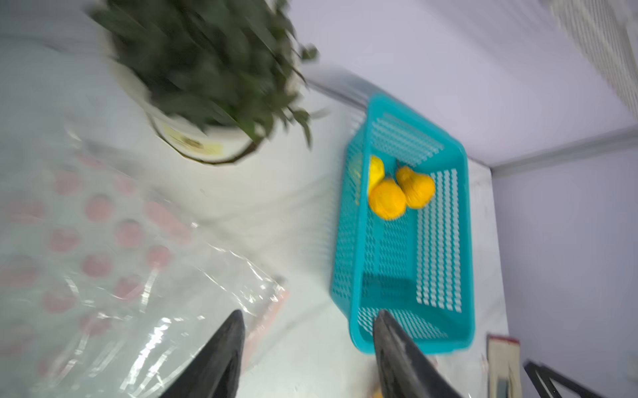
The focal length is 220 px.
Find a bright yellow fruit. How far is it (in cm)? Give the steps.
Location: (417, 184)
Edges: (410, 169), (425, 205)
Size in the image = √((425 - 410)² + (205 - 169)²) = 39 px
Real size ≈ 7.6 cm
Depth = focal length · real size / size in the image = 220 · 7.6 / 39 = 42.9 cm
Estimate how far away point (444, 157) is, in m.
0.476
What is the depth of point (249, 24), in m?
0.160
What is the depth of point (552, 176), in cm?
64.7
